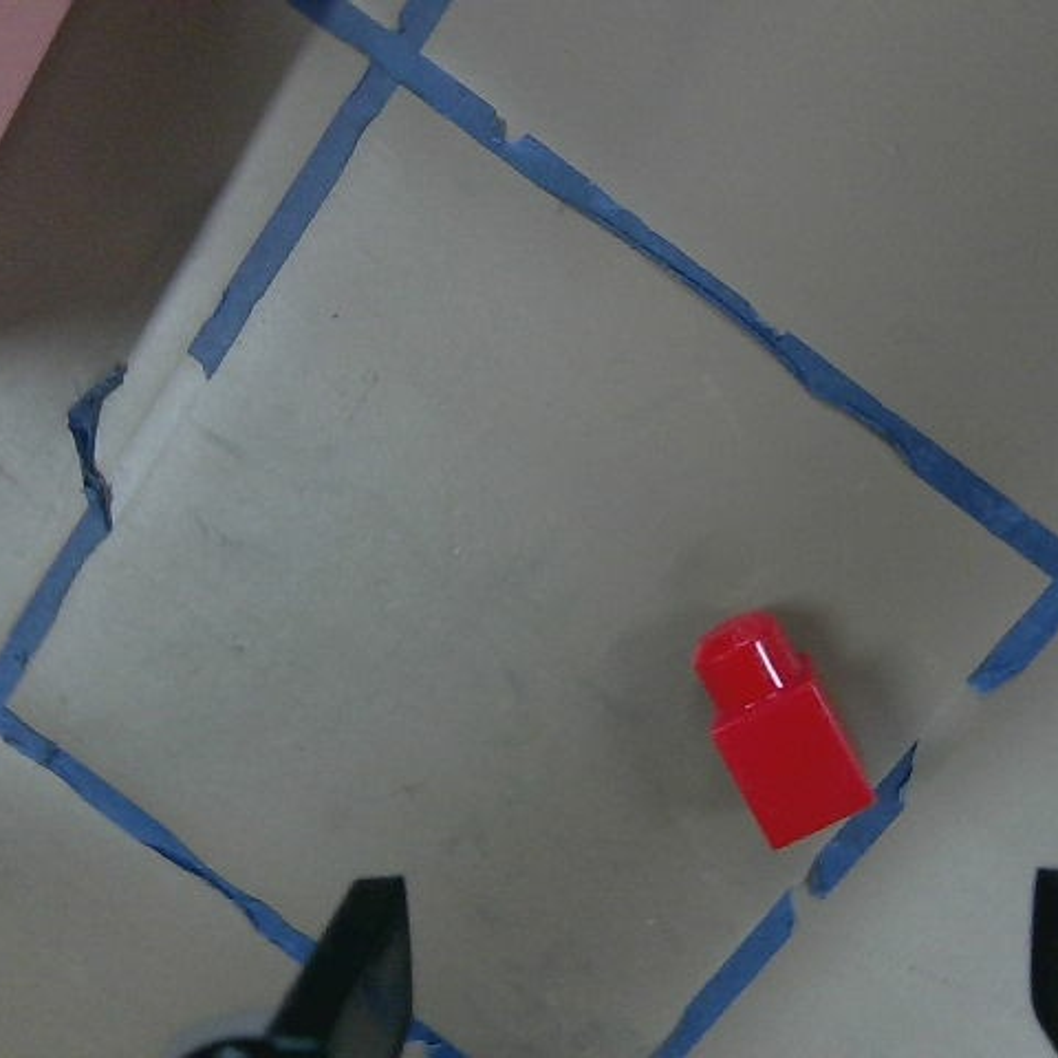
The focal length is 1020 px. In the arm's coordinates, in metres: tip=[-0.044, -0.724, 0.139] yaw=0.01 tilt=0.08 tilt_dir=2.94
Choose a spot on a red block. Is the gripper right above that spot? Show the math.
Red block: pixel (779, 737)
Going straight down, the gripper lands at: (720, 718)
Gap right in the picture ≈ 0.015 m
Gap up in the picture ≈ -0.005 m
Picture right, in the arm's axes = (cos(yaw), sin(yaw)) = (cos(0.01), sin(0.01)) = (1.000, 0.010)
Picture up, in the arm's axes = (-sin(yaw), cos(yaw)) = (-0.010, 1.000)
Move = gap right · picture right + gap up · picture up = 0.015 · (1.000, 0.010) + (-0.005) · (-0.010, 1.000) = (0.015, -0.005) m
Goal = tip + move = (-0.044, -0.724) + (0.015, -0.005) = (-0.029, -0.729) m
Distance to move = √(0.015² + (-0.005)²) = 0.016 m
Lined up (within 0.02 m)? 0.016 < 0.02, so yes
